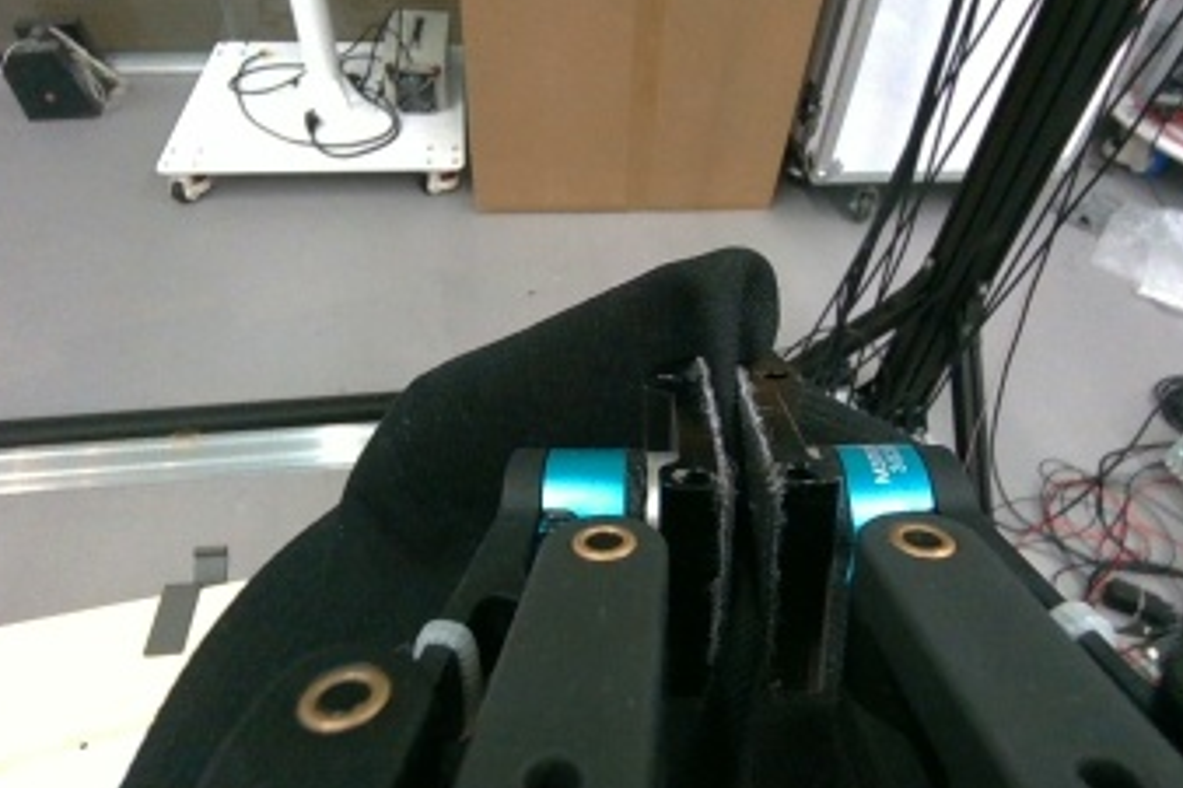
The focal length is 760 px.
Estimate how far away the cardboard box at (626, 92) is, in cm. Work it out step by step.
True size ≈ 72.8 cm
Edges: (467, 92), (796, 92)
Apparent size = 796 - 467 = 329 px
Depth = focal length * true size / apparent size = 760 * 72.8 / 329 = 168.2 cm
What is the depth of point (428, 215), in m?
1.774
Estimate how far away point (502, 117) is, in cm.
167.2
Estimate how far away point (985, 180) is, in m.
1.097
